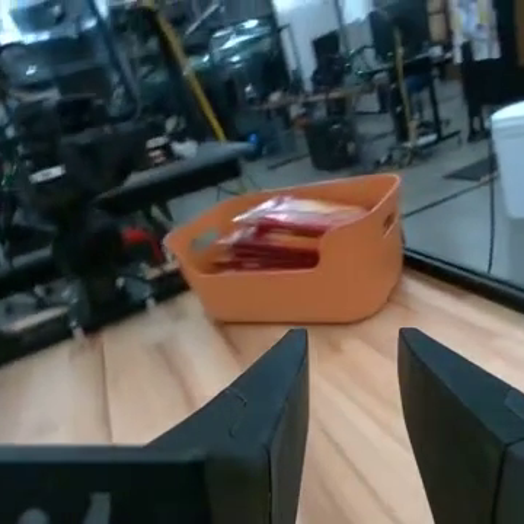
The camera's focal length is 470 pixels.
Would moving the gripper 0.16 meters in its pointing direction leave it still before the basket at (347, 284)? Reply YES or NO.
YES
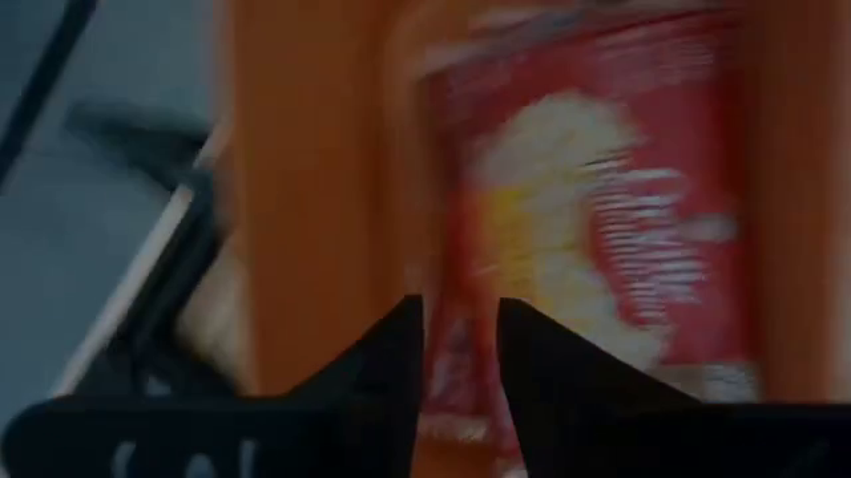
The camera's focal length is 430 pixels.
Would moving the gripper 0.03 meters in its pointing direction leave it still before the red popcorn bag at (597, 227)? Reply YES or NO.
YES
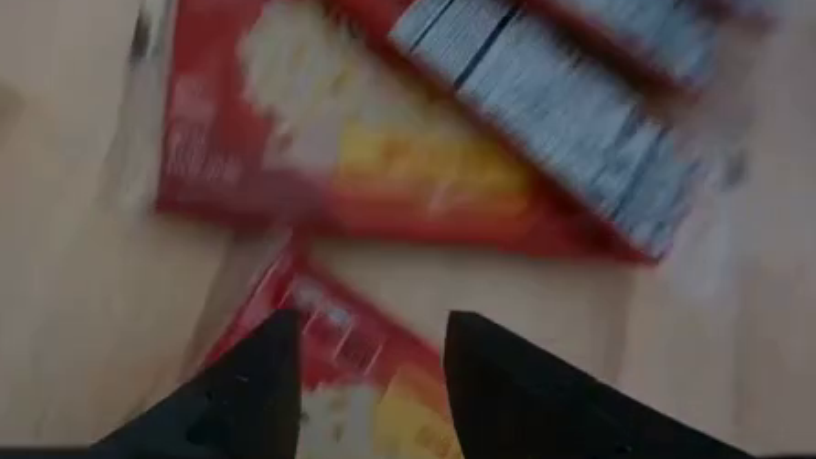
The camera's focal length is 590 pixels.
Would moving the gripper 0.08 meters in its pointing direction leave it still before the lone bag at (350, 450)? Reply YES or NO.
NO
